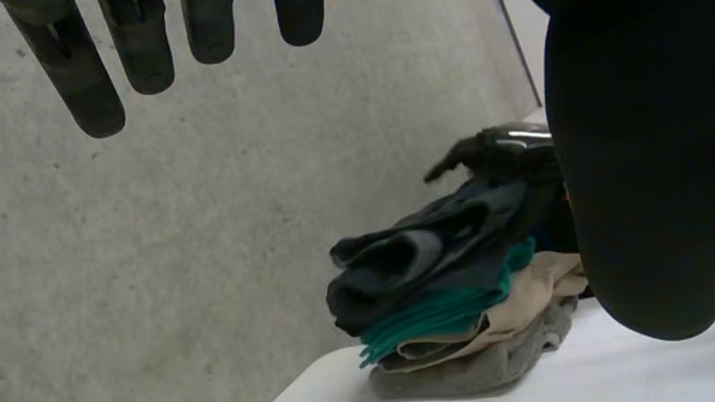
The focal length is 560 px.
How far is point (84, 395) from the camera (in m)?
0.662
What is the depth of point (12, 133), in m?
0.671
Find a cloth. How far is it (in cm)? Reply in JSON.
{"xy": [497, 368], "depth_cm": 57.6}
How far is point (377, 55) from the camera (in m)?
1.453
